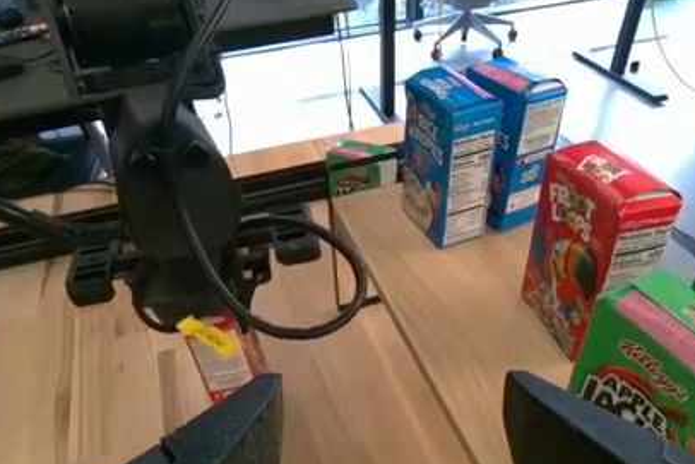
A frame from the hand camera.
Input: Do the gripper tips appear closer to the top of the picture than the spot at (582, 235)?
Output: No.
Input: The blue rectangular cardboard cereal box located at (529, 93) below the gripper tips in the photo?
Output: No.
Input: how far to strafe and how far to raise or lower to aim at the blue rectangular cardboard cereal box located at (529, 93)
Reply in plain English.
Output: Slide 12.0 cm right and 5.4 cm up.
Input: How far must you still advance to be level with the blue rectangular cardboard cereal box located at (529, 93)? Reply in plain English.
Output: 32.8 cm along the approach axis.
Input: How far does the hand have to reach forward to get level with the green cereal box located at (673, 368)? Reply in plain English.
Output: Looks like 10.1 cm.
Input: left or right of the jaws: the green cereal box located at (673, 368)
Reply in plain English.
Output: Easy: right.
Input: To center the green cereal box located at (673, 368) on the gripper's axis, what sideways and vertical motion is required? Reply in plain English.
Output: Go 12.0 cm right and 4.8 cm down.
